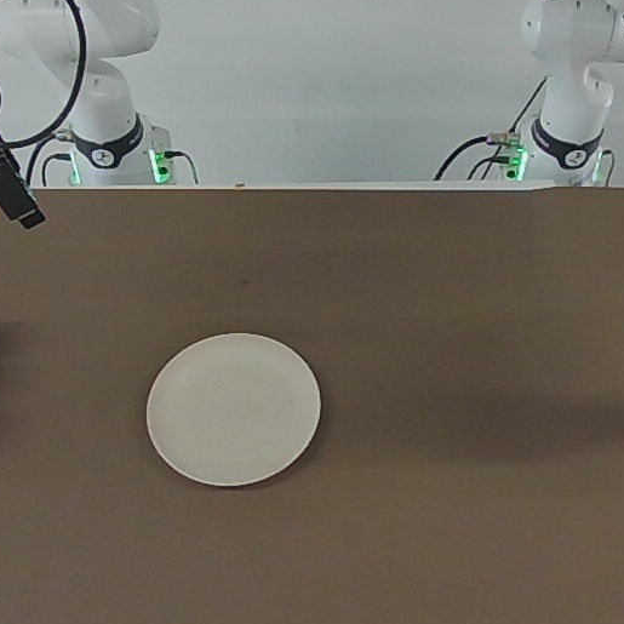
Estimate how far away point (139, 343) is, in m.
1.061
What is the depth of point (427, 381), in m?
1.032
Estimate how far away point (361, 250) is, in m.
1.172
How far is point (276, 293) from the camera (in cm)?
111.7
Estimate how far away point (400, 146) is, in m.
1.989
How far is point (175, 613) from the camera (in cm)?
84.5
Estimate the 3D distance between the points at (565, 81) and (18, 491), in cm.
100.8
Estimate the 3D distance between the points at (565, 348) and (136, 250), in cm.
66.8
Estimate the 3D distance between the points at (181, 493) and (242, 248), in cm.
41.4
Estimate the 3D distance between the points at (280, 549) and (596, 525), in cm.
39.0
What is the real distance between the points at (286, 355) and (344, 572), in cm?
30.5
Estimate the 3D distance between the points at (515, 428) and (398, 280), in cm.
29.2
